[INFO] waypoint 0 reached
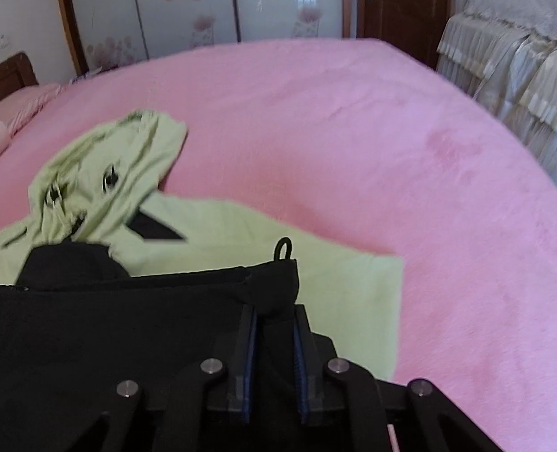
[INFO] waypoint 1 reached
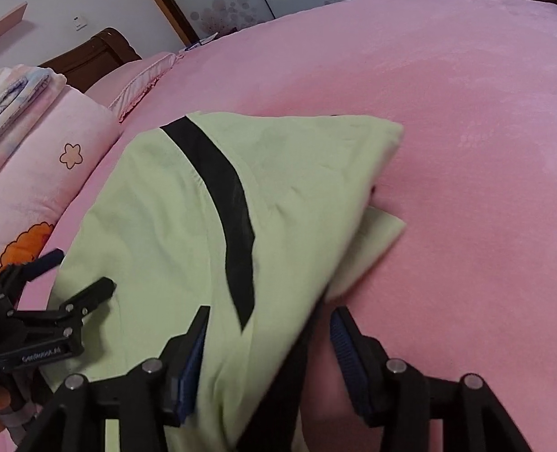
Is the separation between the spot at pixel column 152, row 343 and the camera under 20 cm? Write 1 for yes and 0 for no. 1
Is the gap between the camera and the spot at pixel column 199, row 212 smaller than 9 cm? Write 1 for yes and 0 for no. 0
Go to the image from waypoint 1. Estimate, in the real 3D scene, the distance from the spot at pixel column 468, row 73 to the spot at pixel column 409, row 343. 31.5 cm
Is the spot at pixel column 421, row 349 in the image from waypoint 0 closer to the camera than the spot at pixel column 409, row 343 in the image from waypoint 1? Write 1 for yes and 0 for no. 0
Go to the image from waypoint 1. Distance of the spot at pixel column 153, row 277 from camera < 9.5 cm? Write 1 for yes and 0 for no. 0
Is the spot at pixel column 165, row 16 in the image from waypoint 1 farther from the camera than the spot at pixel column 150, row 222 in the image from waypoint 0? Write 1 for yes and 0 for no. 1
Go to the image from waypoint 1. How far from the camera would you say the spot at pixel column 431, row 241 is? 14.8 cm
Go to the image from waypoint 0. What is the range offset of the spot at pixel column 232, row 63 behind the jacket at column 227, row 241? 51.6 cm
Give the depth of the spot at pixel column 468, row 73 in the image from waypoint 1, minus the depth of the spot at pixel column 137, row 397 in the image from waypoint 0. 17.6 cm
